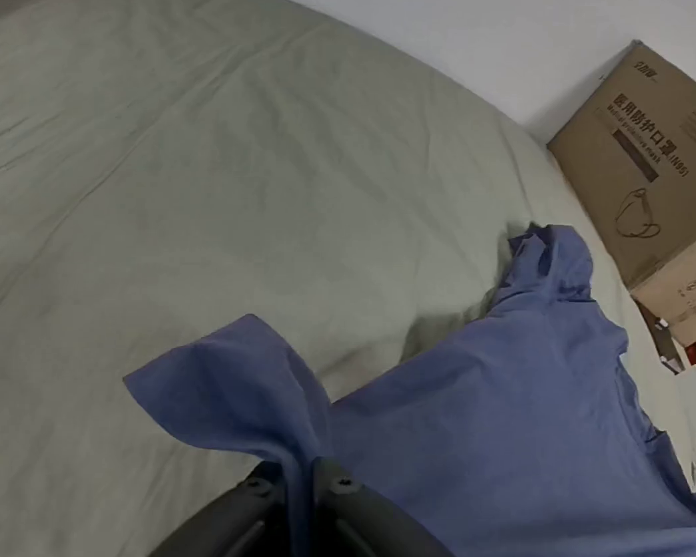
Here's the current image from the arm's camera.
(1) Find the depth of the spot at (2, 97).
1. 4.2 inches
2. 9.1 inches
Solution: 2.
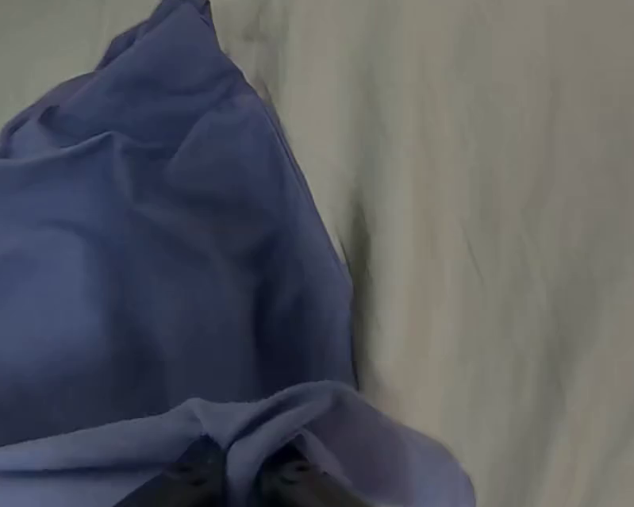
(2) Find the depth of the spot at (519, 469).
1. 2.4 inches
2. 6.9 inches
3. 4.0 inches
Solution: 2.
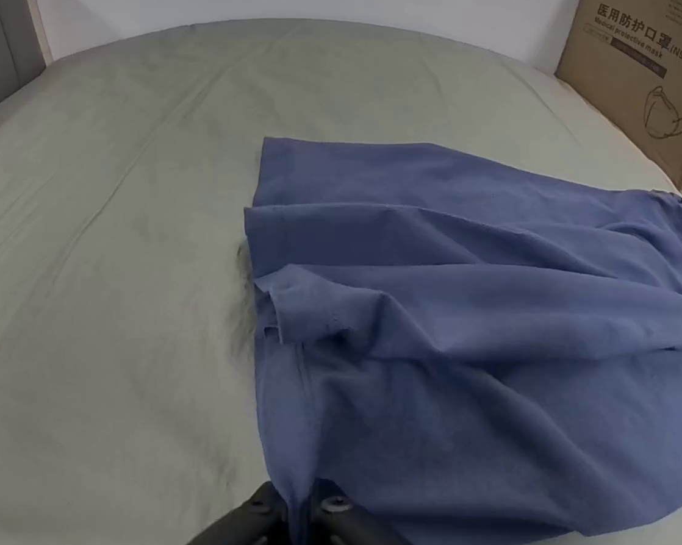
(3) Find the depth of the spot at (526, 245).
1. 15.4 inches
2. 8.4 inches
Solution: 2.
